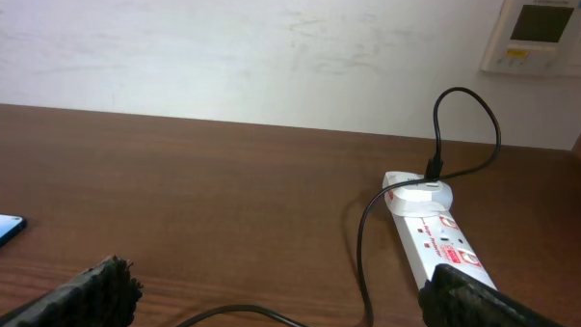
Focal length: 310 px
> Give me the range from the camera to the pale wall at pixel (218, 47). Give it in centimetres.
56.1 centimetres
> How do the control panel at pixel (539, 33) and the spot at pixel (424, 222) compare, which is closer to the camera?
the spot at pixel (424, 222)
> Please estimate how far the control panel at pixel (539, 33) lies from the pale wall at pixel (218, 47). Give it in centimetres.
54.2 centimetres
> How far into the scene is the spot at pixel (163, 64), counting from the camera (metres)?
0.576 metres
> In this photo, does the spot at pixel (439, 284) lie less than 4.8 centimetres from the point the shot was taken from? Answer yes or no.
no
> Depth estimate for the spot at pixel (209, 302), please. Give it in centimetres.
27.3 centimetres
